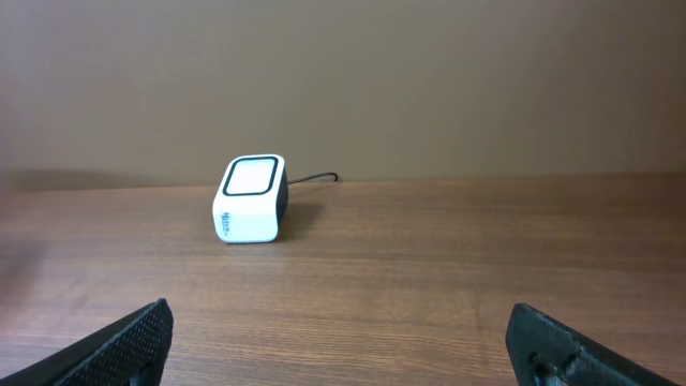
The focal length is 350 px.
Based on this wrist cam shot, is the scanner left of where the TCP is now?
1) No
2) Yes
2) Yes

how far do I still have to push forward to be even with the scanner
1) 14.1 centimeters
2) 22.2 centimeters
3) 34.8 centimeters
3) 34.8 centimeters

